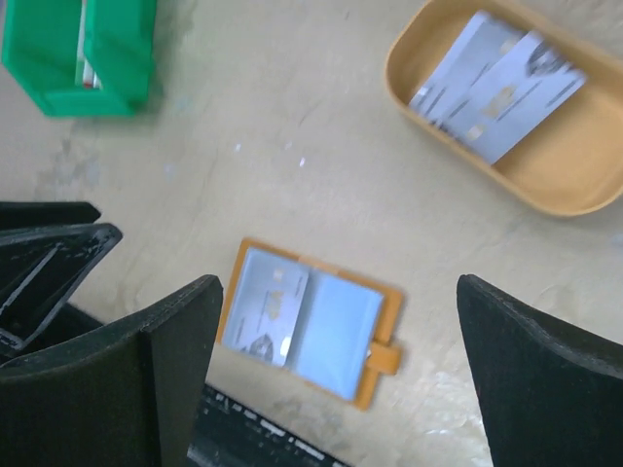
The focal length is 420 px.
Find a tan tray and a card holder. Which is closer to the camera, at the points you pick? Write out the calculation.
Tan tray: pixel (585, 153), depth ≈ 30.3 cm
Card holder: pixel (342, 354), depth ≈ 35.0 cm
Compare the depths: 30.3 < 35.0
Closer: tan tray
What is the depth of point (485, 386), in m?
0.121
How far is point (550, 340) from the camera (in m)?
0.088
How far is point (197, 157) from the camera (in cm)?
42.4
